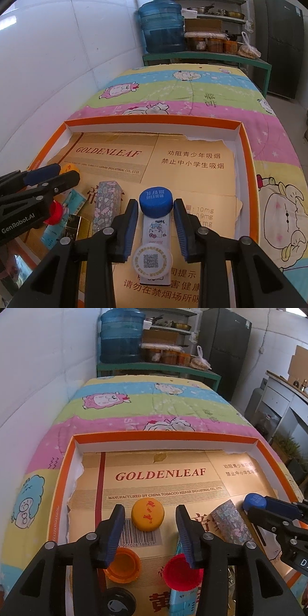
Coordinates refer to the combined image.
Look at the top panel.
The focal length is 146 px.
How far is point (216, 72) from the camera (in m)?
0.383
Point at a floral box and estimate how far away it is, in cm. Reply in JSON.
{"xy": [108, 201], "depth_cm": 12.7}
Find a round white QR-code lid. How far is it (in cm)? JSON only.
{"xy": [152, 259], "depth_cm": 8.9}
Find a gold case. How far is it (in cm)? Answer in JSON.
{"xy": [71, 227], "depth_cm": 11.8}
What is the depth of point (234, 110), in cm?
23.2
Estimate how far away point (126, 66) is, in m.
0.578
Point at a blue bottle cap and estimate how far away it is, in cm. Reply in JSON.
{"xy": [155, 201], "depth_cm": 11.9}
